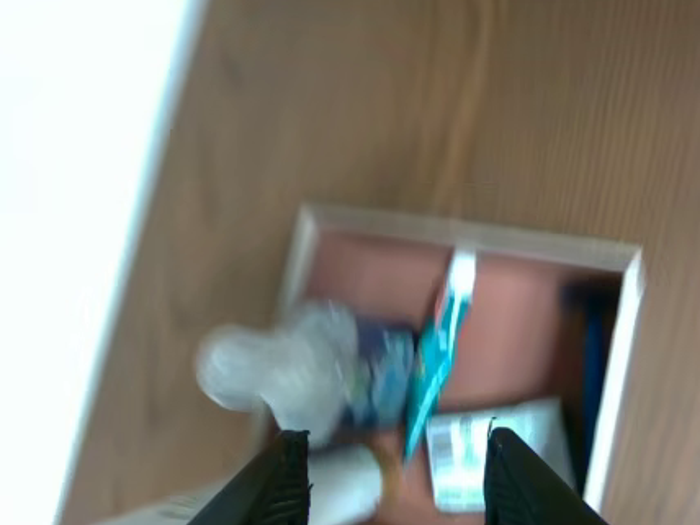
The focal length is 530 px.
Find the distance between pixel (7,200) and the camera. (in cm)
Approx. 45.5cm.
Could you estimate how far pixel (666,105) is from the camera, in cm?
Approx. 32.3cm.
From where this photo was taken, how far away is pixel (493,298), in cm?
Approx. 35.4cm.
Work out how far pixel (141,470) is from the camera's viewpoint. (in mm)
Approx. 494mm.
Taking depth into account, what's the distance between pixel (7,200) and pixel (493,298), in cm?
Approx. 40.1cm.
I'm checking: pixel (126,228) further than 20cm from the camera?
Yes.
